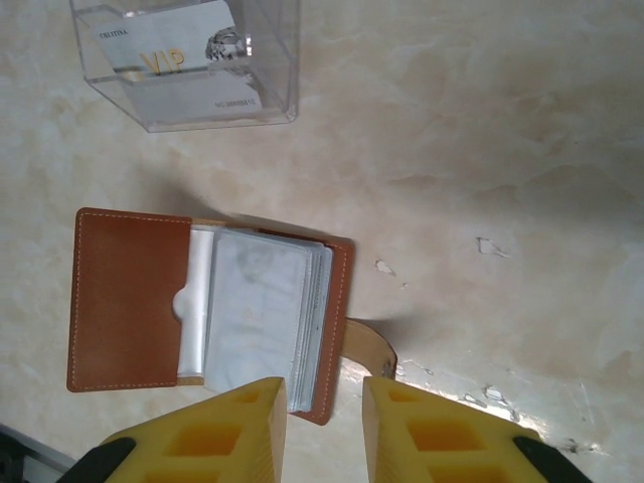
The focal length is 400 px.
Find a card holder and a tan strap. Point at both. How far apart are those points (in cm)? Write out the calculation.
Card holder: at (131, 256), depth ≈ 21.9 cm
Tan strap: at (365, 346), depth ≈ 21.2 cm
Difference across the image ≈ 13.8 cm
Depth difference = 21.9 - 21.2 = 0.7 cm
Total distance = sqrt(difference across the image^2 + depth difference^2) = sqrt(13.8^2 + 0.7^2) = 13.8 cm
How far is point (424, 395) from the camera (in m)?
0.078
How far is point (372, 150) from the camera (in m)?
0.206
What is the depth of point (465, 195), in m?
0.192
